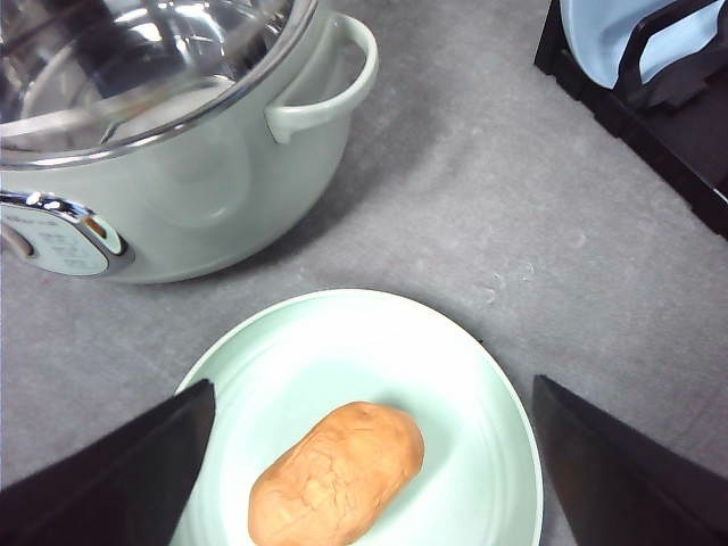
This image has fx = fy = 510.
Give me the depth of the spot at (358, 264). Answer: Depth: 0.342 m.
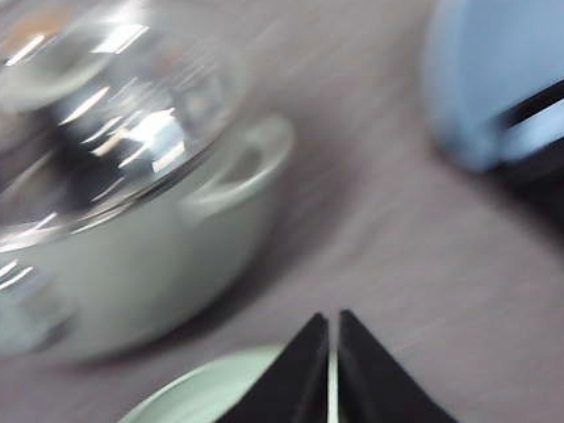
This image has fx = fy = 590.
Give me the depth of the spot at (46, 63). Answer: Depth: 0.374 m.
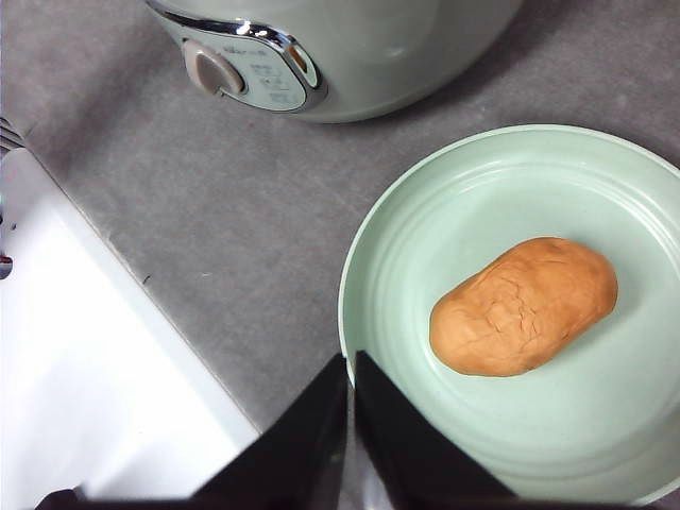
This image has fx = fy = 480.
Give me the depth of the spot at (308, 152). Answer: Depth: 0.345 m.
